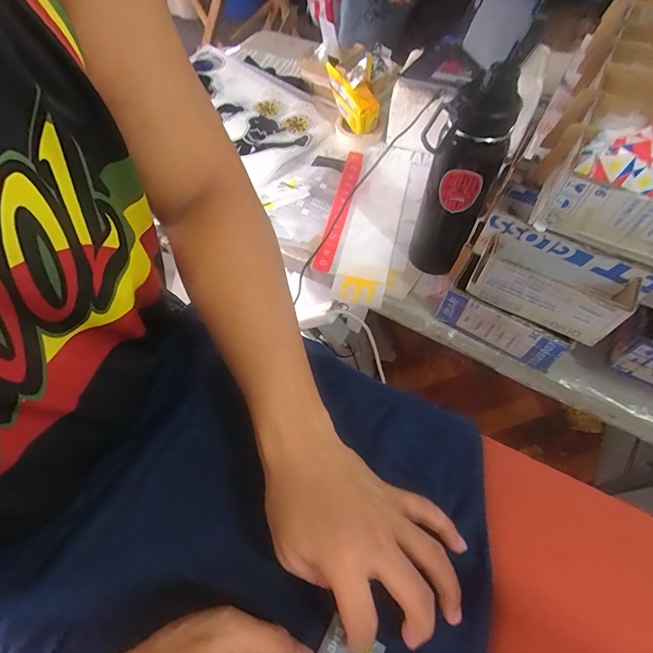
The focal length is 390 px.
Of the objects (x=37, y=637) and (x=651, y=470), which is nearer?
(x=37, y=637)

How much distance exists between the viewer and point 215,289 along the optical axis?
294 mm

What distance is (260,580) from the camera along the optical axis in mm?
285

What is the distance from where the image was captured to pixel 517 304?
17.74 inches

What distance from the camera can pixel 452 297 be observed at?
49.8 cm

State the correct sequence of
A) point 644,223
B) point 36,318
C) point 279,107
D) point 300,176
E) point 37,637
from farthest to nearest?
point 279,107 > point 300,176 > point 644,223 > point 37,637 > point 36,318

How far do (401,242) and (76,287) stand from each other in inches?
20.59

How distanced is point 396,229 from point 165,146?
475 millimetres

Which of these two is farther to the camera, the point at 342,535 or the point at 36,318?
the point at 342,535

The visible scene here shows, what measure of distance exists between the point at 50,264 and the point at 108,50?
0.367 feet

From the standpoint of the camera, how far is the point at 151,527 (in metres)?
0.310

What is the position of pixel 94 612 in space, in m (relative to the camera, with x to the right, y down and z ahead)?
(-0.167, 0.206, 0.279)

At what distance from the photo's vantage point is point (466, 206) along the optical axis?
0.475 m

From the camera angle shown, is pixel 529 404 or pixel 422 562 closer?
pixel 422 562

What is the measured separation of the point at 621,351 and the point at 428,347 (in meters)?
0.823

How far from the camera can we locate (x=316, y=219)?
2.176 feet

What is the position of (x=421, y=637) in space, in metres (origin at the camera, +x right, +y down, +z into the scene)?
(0.060, 0.199, 0.247)

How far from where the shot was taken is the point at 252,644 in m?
0.228

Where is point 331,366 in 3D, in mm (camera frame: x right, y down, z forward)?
(5, 37, 363)

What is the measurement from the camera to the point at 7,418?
8.55 inches

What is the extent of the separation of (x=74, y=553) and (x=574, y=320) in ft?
1.699

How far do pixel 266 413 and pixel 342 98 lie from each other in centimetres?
68.1

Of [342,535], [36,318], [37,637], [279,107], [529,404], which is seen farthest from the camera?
[529,404]
